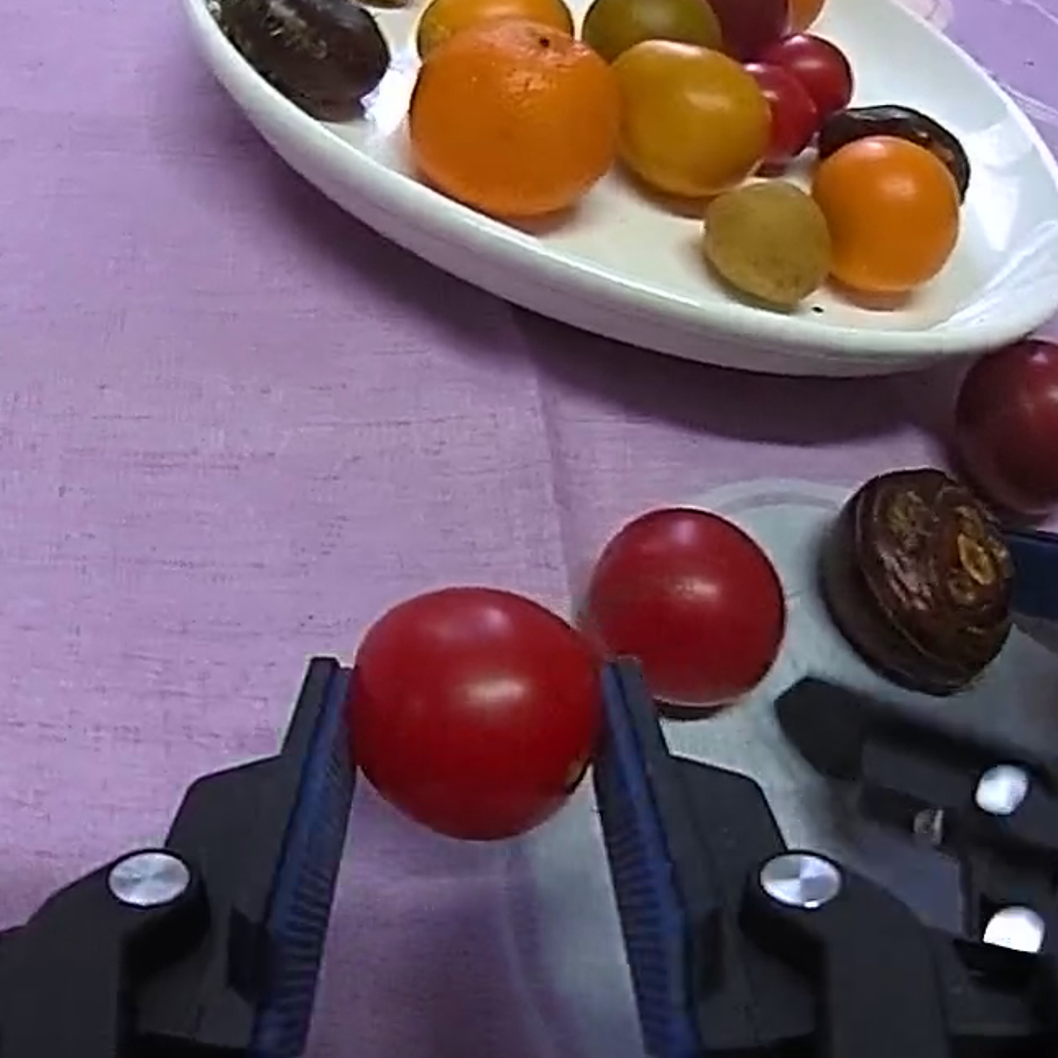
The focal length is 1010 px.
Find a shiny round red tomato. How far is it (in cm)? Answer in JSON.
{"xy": [470, 692], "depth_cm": 10.8}
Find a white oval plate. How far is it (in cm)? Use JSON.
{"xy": [1027, 209], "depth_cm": 25.7}
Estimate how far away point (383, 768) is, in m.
0.111
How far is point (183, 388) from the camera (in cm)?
17.9
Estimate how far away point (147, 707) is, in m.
0.141
